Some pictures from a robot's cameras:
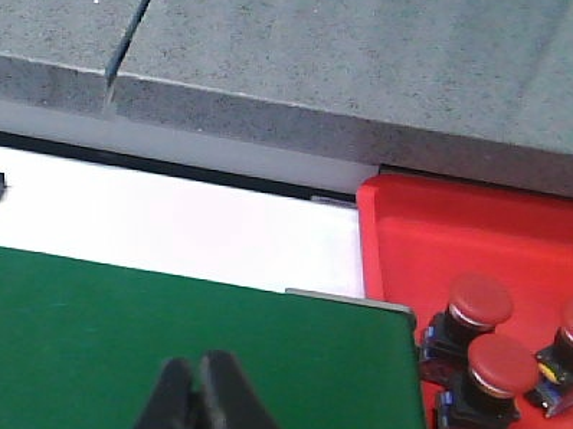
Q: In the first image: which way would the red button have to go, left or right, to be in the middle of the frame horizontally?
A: left
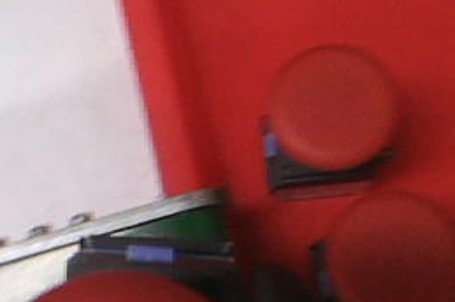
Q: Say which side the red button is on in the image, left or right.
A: right
